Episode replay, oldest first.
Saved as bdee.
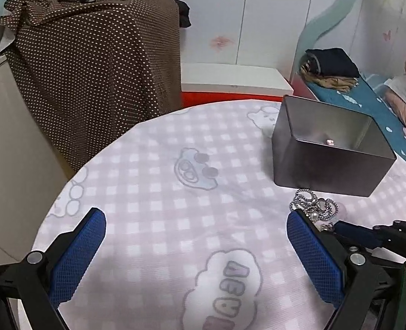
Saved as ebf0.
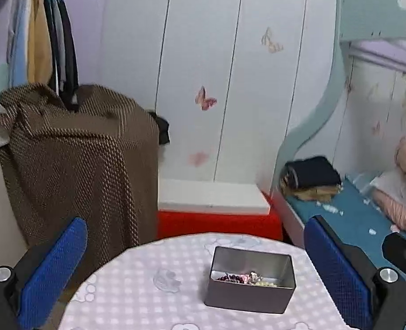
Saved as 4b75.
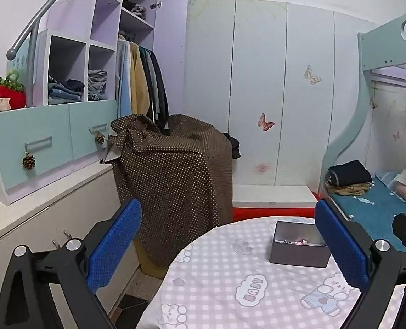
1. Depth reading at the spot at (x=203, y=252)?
51.9 cm
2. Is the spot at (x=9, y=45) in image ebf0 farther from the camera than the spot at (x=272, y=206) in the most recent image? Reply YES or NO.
NO
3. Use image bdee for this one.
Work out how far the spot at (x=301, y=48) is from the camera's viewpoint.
117.6 cm
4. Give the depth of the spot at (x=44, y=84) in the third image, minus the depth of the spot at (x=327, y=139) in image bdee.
30.3 cm
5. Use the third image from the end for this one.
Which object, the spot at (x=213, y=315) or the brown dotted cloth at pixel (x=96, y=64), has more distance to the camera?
The brown dotted cloth at pixel (x=96, y=64)
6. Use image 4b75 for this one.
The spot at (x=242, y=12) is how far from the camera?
130.2 cm
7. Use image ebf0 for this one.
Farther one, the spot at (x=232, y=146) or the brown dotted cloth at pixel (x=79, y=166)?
The spot at (x=232, y=146)
